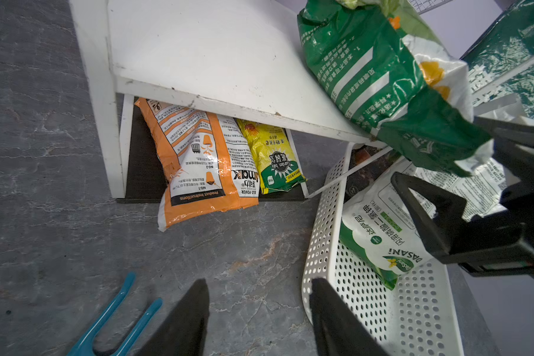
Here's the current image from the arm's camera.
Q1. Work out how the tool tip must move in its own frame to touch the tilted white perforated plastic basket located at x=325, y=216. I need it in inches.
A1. 4.3 inches to the right, 4.3 inches down, 7.7 inches forward

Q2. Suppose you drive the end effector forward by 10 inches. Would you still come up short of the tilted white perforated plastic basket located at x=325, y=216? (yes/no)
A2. no

